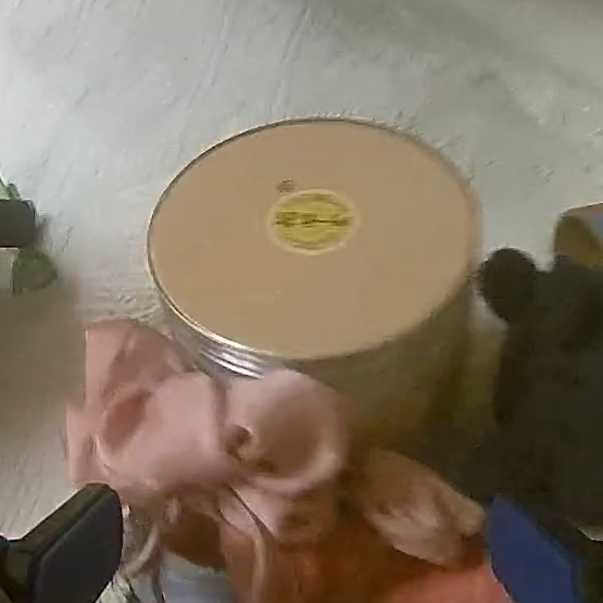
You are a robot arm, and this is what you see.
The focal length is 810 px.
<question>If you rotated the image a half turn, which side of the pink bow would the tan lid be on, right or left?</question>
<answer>Left</answer>
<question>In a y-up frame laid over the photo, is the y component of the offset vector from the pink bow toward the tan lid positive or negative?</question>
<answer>Positive</answer>
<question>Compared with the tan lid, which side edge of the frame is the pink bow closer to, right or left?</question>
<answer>Left</answer>
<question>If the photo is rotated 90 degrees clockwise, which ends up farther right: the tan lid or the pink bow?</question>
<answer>The tan lid</answer>
